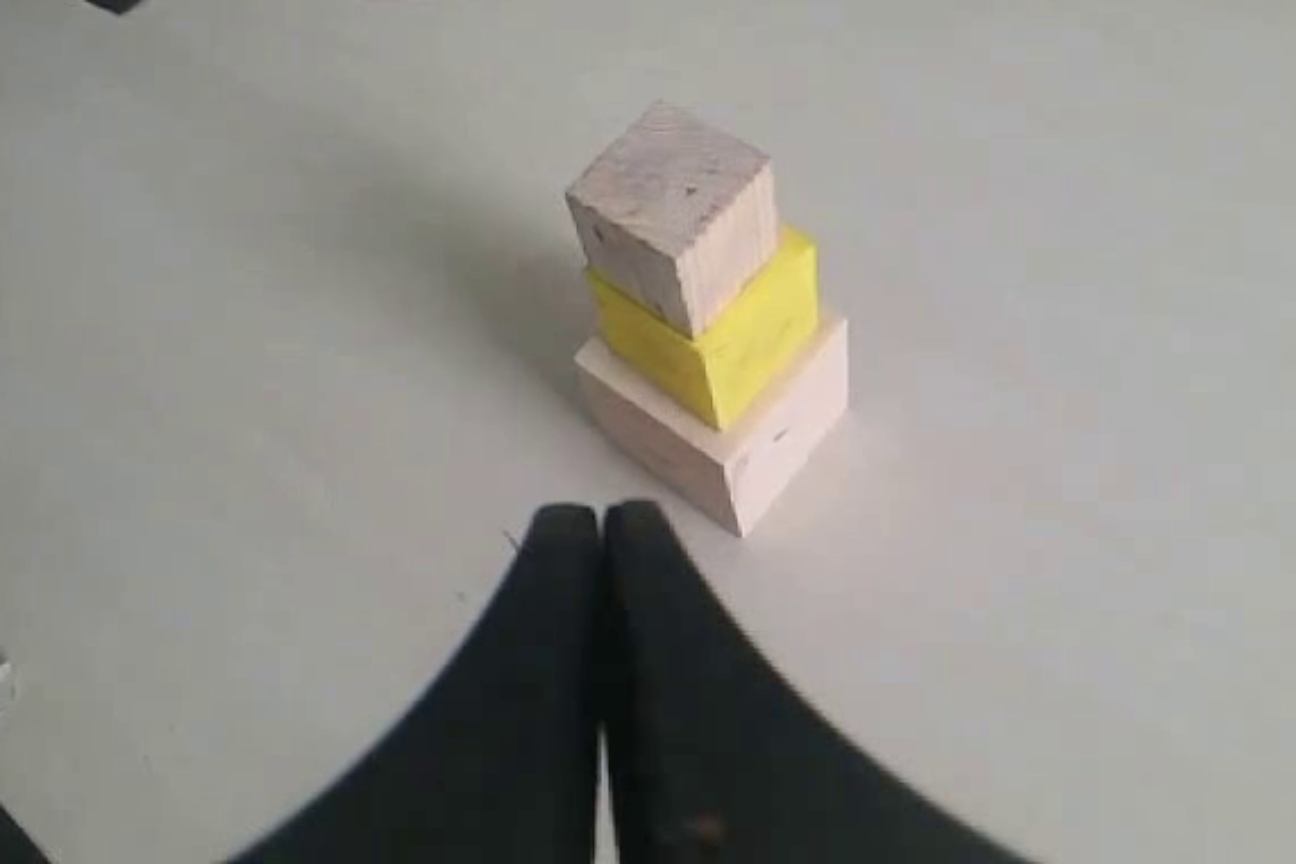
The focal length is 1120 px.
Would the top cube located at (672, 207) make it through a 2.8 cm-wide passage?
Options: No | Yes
No
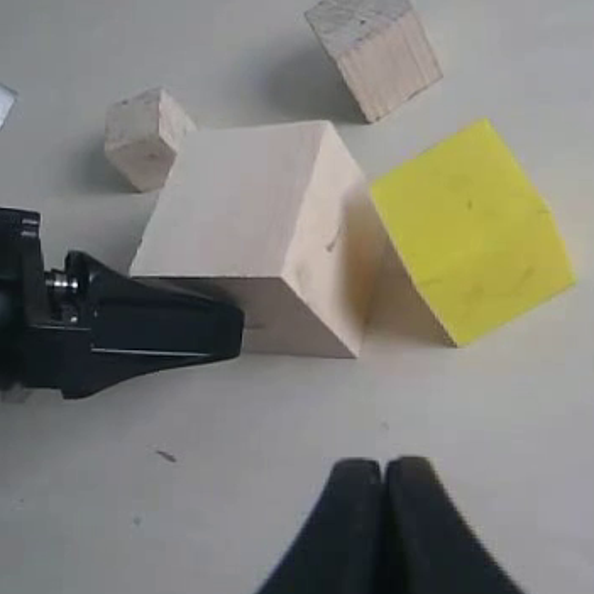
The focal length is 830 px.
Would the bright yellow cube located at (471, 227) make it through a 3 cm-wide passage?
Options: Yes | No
No
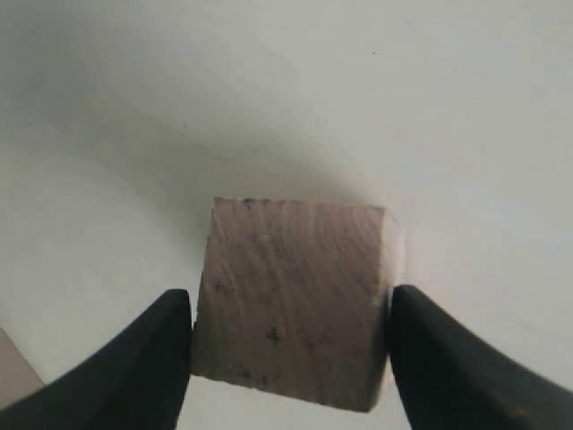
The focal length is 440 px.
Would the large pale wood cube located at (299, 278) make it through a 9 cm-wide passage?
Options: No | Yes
Yes
